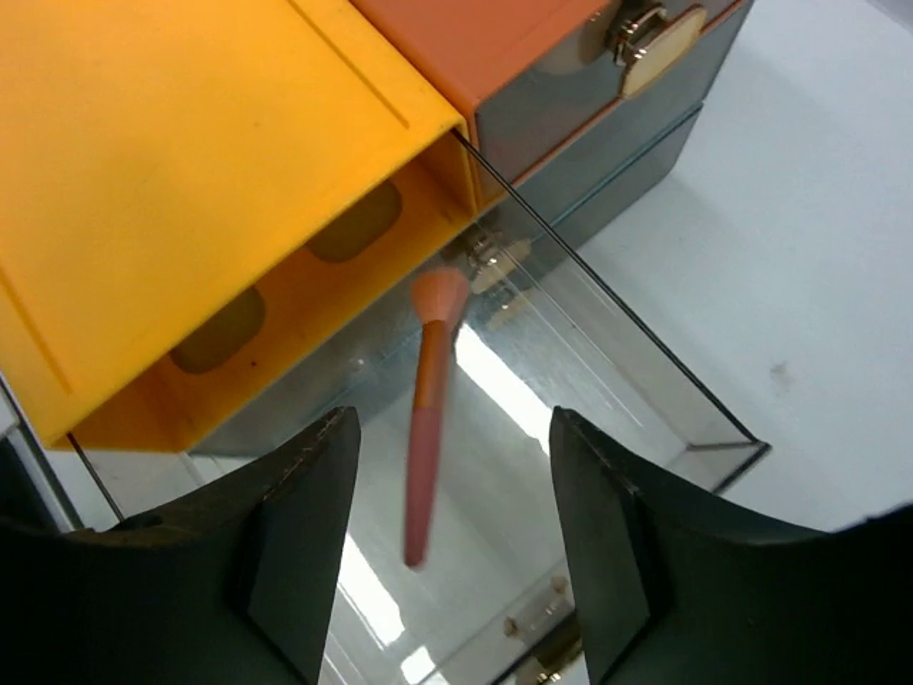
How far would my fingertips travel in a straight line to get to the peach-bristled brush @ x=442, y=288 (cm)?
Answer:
8.5 centimeters.
